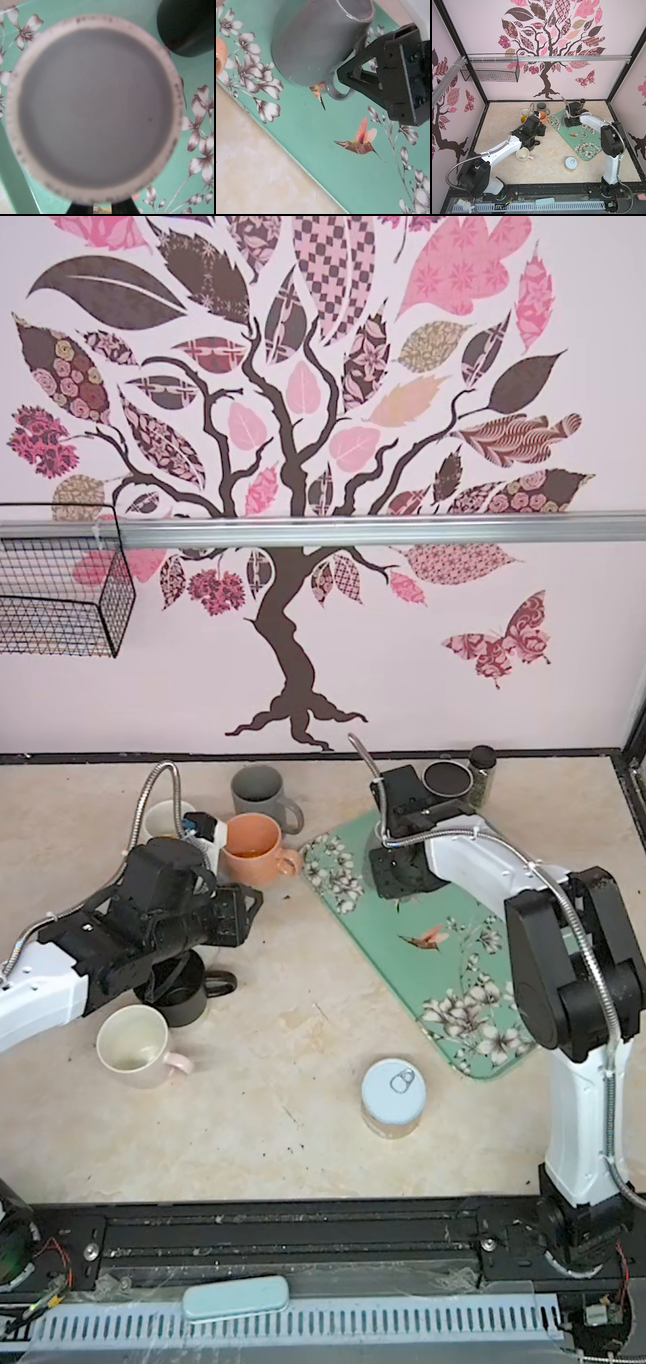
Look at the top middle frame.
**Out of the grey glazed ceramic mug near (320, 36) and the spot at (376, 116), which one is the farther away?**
spot at (376, 116)

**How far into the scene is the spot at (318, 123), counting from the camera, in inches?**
13.2

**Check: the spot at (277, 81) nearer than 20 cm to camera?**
no

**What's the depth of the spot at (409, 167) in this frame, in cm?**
40.0

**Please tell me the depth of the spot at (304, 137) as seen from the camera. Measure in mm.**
317

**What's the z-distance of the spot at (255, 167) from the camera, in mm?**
271

